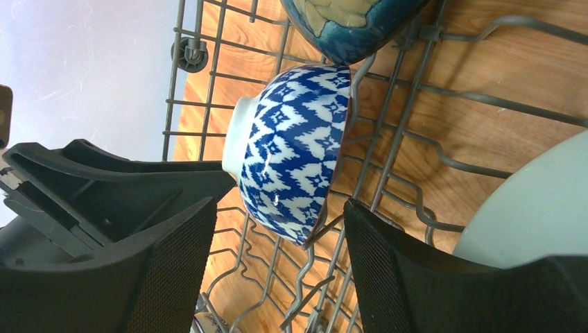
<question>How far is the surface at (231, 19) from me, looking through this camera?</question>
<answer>Its depth is about 35.9 centimetres.</answer>
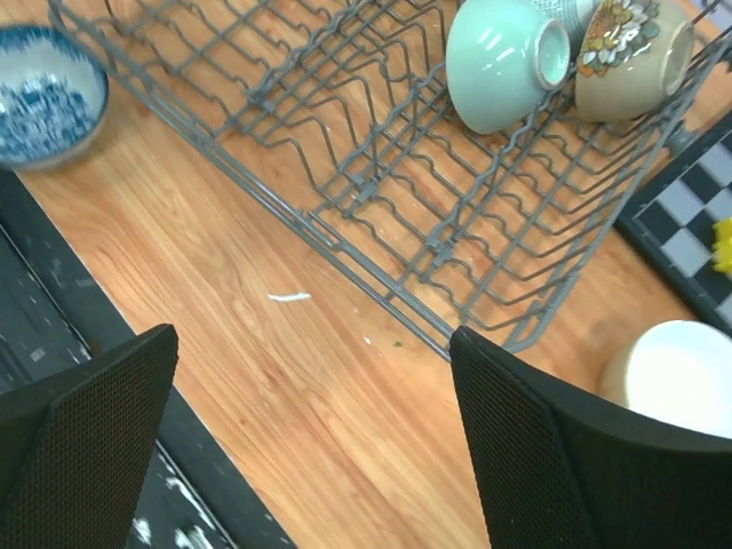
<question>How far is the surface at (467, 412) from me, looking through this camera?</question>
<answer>Its depth is about 13.2 centimetres.</answer>
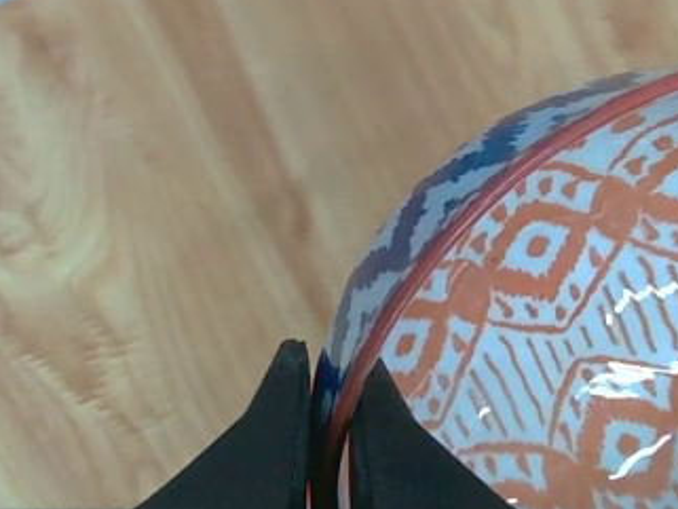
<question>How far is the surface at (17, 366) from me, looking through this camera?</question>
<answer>Its depth is about 29.8 centimetres.</answer>
